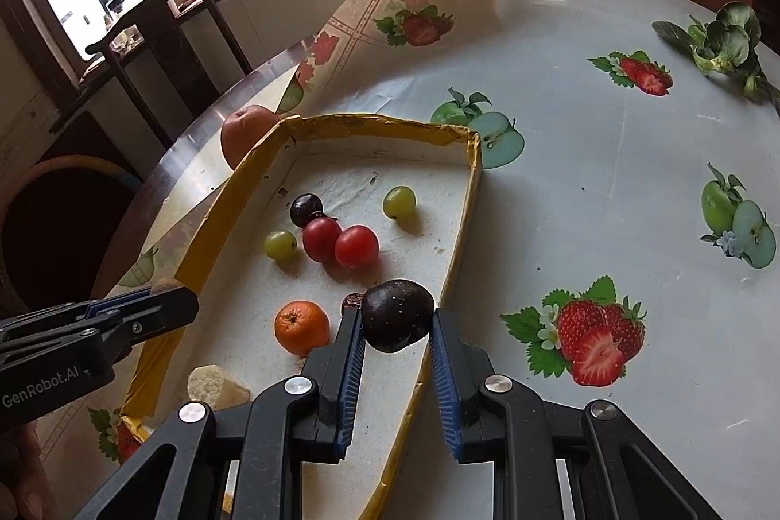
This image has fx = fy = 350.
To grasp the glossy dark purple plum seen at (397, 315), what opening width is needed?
2.4 centimeters
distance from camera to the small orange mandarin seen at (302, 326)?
20.1 centimeters
